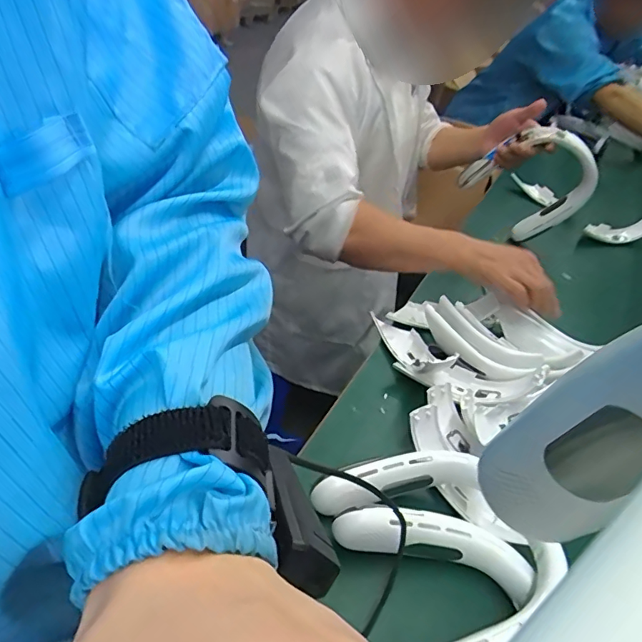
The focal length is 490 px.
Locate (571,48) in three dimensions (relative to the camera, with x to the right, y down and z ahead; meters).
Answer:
(0.680, -0.739, 1.326)

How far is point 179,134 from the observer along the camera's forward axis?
23.6cm

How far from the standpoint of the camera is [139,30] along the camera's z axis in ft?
0.76

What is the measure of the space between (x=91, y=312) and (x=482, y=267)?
600 mm

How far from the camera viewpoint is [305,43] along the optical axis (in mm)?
733

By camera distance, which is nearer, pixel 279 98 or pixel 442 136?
pixel 279 98

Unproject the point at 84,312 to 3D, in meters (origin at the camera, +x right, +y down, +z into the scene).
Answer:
(-0.099, -0.003, 0.204)

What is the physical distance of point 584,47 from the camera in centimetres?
134.7

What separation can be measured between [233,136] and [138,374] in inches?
5.82

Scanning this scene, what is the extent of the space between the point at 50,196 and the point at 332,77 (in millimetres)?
630

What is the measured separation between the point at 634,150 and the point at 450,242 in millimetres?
1030

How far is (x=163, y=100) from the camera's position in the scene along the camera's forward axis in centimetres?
23.5

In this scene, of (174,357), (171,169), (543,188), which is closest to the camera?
(174,357)

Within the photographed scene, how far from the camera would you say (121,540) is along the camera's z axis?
0.15 meters

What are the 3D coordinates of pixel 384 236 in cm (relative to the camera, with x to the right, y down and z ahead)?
(9.5, -12.5, 72.8)

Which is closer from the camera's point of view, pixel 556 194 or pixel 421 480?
pixel 421 480

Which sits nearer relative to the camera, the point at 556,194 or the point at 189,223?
the point at 189,223

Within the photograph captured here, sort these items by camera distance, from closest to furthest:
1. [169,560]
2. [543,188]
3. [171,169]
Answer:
[169,560]
[171,169]
[543,188]

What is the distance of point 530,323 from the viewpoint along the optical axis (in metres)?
0.73

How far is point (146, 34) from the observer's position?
0.23m

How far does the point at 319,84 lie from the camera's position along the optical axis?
710 mm

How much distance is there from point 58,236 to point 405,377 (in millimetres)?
533

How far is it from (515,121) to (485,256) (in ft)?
1.16
